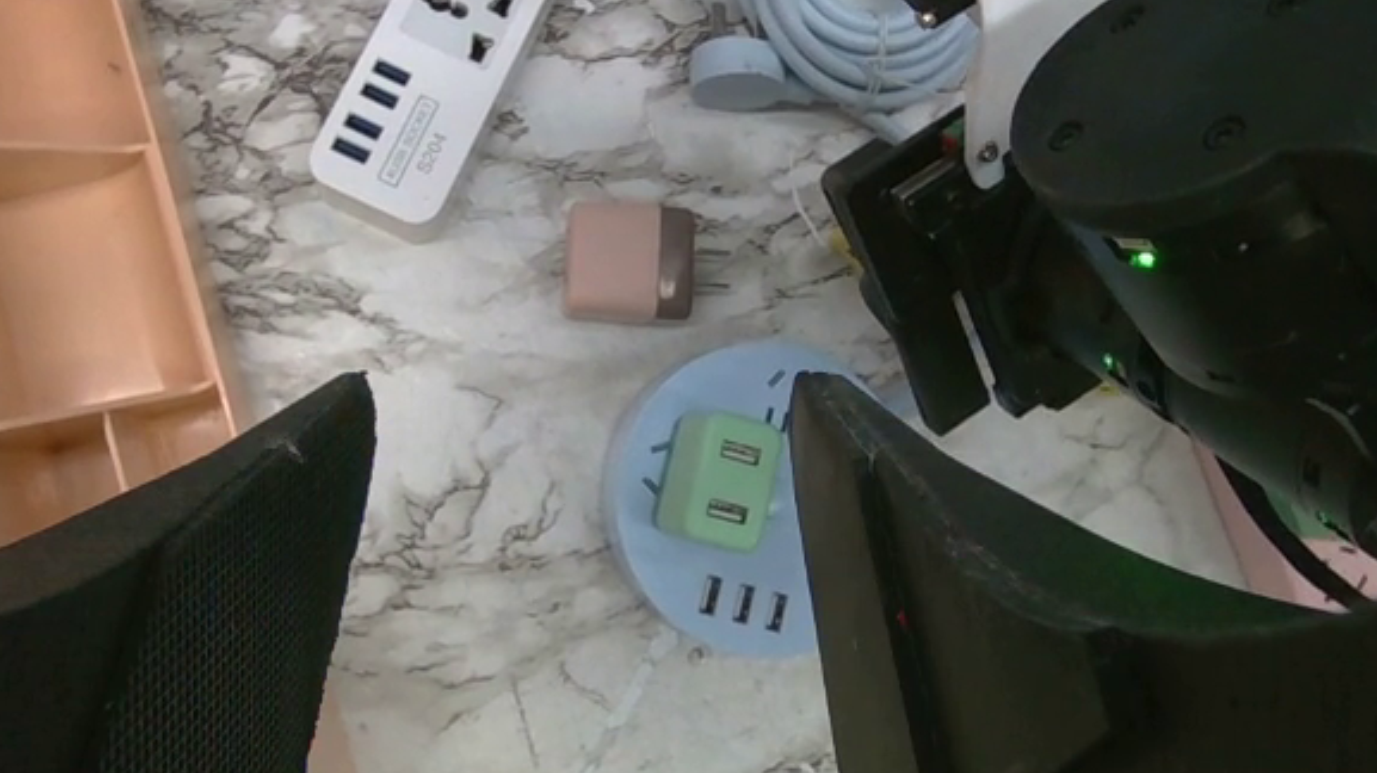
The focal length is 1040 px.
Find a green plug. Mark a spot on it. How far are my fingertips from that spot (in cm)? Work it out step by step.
Where the fingertips would meet: pixel (581, 394), depth ≈ 14.9 cm
Green plug: pixel (719, 480), depth ≈ 31.0 cm
Ahead = object depth - fingertip depth = 31.0 - 14.9 = 16.1 cm
Right of the fingertips ≈ 3.3 cm
Down from the fingertips ≈ 4.6 cm
Total distance = √(ahead² + right² + down²) = √(16.1² + 3.3² + 4.6²) = 17.1 cm
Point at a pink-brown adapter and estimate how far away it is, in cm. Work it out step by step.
Location: (631, 261)
Edges: (567, 260), (693, 264)
Apparent span = √((693 - 567)² + (264 - 260)²) = 126 px
True span ≈ 4.5 cm
Depth = focal length · true span / apparent span = 1040 · 4.5 / 126 = 37.1 cm
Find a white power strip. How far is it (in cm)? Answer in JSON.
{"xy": [461, 13], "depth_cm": 36.9}
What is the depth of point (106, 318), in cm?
33.2
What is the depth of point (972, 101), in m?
0.253
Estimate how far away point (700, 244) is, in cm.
39.9
